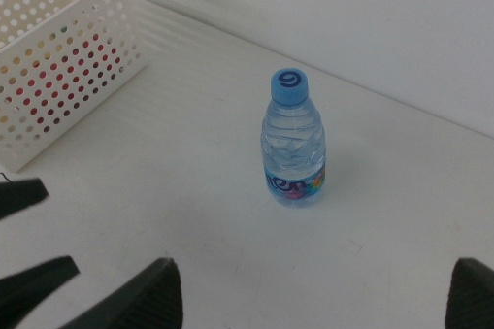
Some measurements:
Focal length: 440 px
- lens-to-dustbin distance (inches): 19.4
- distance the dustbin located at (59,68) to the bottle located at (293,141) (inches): 11.5
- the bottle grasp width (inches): 2.4
